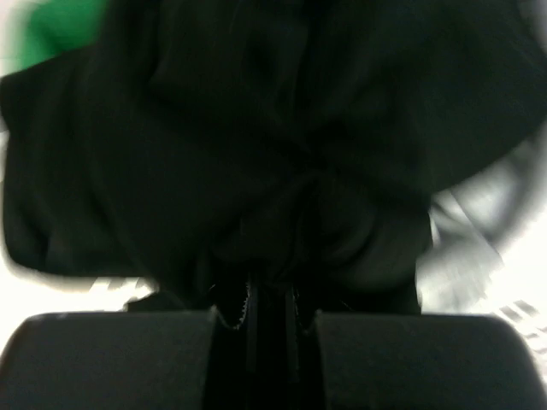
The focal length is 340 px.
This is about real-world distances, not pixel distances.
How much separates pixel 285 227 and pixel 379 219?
0.03m

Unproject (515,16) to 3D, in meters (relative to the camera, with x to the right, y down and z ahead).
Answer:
(0.091, -0.073, 0.126)

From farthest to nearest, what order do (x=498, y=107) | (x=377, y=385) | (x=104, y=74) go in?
(x=498, y=107)
(x=104, y=74)
(x=377, y=385)

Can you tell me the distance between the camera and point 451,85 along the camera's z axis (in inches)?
5.06

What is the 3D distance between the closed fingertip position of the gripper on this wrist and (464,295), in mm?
122

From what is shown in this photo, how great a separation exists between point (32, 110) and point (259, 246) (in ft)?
0.30

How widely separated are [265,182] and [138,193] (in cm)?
4.4

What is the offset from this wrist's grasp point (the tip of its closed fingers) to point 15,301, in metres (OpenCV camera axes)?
(-0.191, 0.049, 0.095)

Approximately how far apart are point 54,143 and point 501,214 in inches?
7.91

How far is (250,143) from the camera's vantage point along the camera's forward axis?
11.6cm

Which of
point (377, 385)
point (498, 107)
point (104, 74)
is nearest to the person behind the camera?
point (377, 385)

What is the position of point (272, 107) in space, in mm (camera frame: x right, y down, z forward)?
(-2, -34, 113)

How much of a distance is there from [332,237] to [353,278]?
0.02 m

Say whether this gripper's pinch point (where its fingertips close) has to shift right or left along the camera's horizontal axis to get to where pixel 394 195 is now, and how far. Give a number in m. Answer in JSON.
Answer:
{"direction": "right", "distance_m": 0.043}

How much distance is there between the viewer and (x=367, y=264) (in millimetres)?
124

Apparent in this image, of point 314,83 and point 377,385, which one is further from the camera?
point 314,83

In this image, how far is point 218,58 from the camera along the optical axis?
105 millimetres

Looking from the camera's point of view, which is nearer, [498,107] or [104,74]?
[104,74]

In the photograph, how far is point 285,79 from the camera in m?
0.11

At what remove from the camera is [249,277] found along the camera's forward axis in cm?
10.4

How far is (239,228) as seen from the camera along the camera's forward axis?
11.7 centimetres

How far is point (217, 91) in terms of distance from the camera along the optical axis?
4.22 inches

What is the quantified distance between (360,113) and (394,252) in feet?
0.17

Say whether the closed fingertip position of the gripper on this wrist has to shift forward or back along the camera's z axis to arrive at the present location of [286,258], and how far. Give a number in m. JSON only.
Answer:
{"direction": "back", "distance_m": 0.031}

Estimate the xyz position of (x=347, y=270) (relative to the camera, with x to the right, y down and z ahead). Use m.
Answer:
(0.026, 0.023, 0.125)

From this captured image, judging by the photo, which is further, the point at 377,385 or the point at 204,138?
the point at 204,138

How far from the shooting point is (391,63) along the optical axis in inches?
4.75
